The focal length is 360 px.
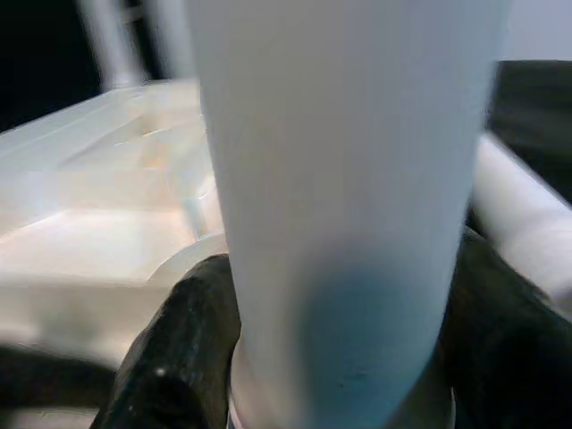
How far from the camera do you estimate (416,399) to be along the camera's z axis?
0.063m

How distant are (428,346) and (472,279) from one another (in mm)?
14

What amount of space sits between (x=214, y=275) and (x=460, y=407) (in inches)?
1.90

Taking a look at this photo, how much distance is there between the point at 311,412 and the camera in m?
0.062

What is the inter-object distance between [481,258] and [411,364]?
0.022m

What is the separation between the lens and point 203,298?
64 mm

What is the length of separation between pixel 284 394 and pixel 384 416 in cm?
1.7

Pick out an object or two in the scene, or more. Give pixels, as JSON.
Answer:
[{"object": "leg", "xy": [349, 179]}]

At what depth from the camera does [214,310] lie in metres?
0.064

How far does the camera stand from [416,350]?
60mm

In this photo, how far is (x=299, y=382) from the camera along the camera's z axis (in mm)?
61

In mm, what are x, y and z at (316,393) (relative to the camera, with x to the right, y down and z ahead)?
(5, 30, 59)

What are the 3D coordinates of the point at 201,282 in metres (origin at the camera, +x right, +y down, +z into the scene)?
(-0.016, 0.014, 0.068)

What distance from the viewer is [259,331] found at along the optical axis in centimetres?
6.4

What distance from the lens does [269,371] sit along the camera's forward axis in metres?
0.065
